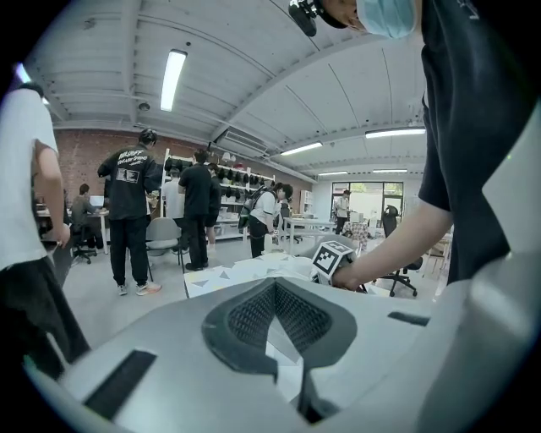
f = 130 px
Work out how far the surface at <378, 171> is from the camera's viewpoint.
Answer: 3876 millimeters
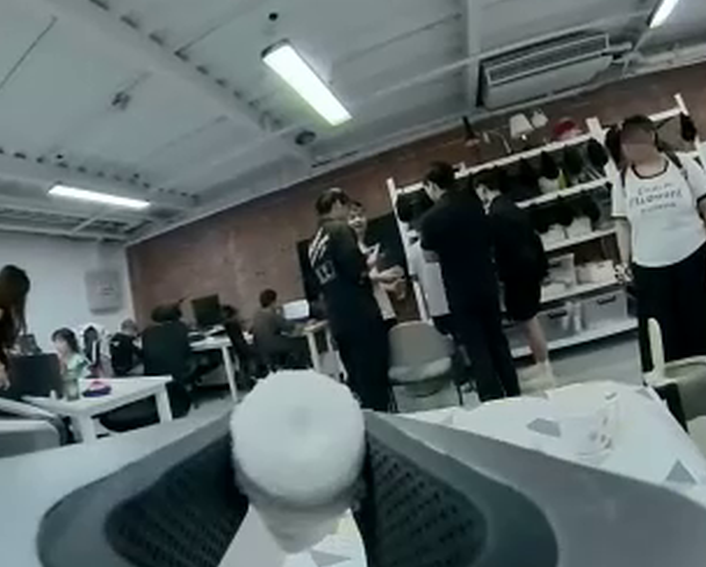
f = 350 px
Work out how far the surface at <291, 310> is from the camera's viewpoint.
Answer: 4161 millimeters
